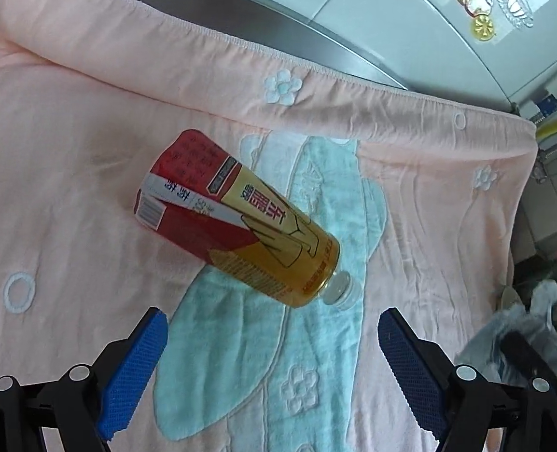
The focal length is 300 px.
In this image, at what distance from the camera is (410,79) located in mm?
336

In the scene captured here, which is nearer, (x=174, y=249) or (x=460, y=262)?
(x=174, y=249)

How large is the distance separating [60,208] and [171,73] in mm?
162

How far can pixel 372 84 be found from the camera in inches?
12.33

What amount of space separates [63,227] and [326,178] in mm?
272

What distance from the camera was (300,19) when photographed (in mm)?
261

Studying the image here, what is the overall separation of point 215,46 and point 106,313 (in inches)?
10.09

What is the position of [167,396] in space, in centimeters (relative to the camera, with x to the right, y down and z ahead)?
(-7.3, 11.2, 16.3)

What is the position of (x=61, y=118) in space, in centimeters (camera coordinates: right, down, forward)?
(-18.5, -9.3, 19.3)

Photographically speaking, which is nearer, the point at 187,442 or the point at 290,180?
the point at 187,442

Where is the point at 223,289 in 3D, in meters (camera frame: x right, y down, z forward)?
(-0.042, 0.048, 0.218)

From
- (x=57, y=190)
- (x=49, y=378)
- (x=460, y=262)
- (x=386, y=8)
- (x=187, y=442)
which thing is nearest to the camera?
(x=49, y=378)

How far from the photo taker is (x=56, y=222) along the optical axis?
0.167 m

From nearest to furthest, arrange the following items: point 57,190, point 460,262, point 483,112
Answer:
point 57,190 < point 483,112 < point 460,262

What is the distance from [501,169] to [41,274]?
23.08 inches

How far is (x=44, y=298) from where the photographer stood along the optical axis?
14.4cm

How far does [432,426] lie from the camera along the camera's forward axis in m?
0.061

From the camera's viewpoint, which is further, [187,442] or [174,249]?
[174,249]

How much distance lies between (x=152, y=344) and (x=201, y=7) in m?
0.289

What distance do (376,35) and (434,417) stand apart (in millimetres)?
359

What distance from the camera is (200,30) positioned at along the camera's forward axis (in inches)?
9.34

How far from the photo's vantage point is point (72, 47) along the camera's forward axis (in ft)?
0.610

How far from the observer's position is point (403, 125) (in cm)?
32.3
